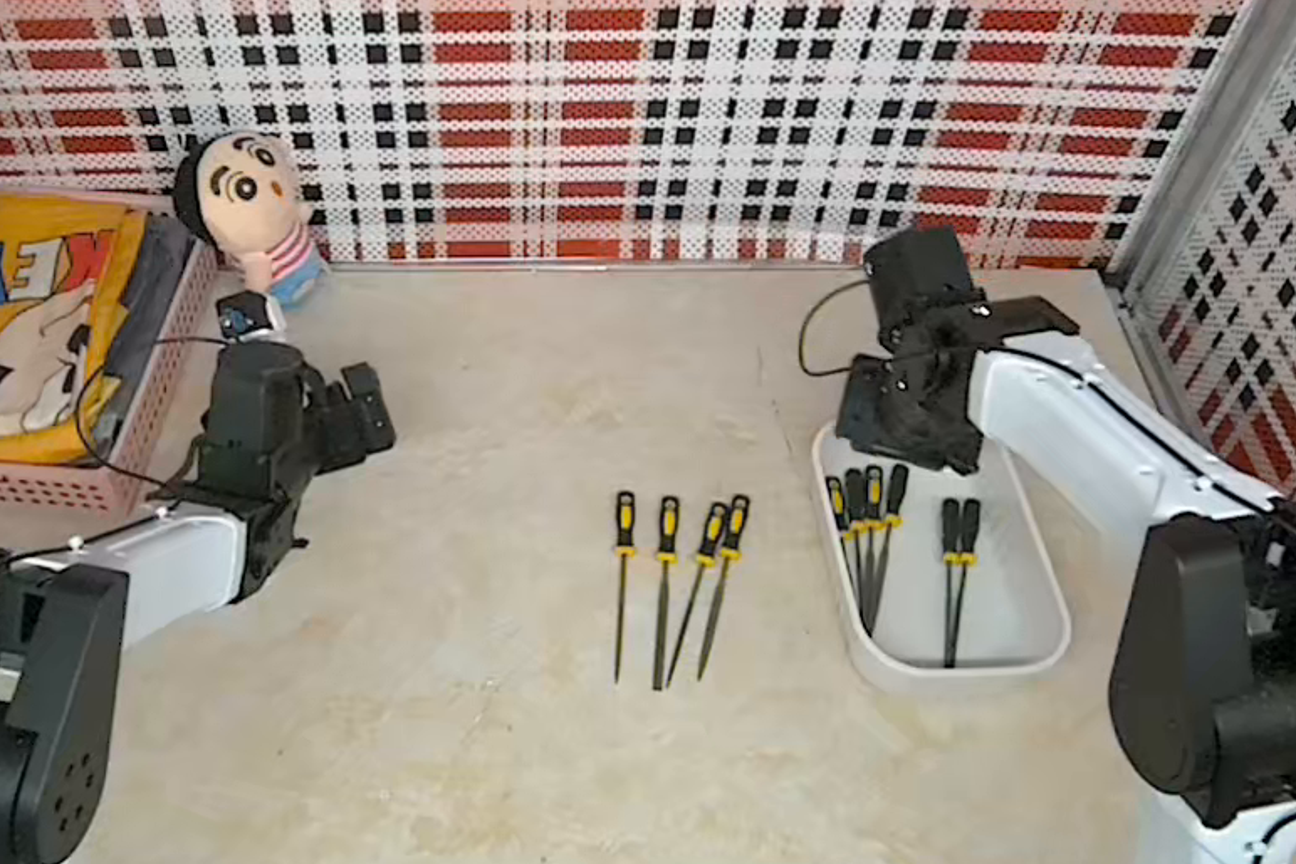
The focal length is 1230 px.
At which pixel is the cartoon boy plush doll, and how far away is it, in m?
(239, 187), 1.106 m
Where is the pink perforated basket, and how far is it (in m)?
(20, 482), 1.021 m
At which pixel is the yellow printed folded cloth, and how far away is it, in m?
(14, 348), 1.087 m
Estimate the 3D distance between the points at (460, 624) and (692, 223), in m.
0.51
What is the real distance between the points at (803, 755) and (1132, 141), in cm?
67.8
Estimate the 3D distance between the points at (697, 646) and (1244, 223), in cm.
64.5
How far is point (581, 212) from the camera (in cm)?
125.7
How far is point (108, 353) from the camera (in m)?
1.07
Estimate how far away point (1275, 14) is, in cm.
101.7
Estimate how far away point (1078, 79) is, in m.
1.11
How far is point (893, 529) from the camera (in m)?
1.04
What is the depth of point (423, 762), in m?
0.92
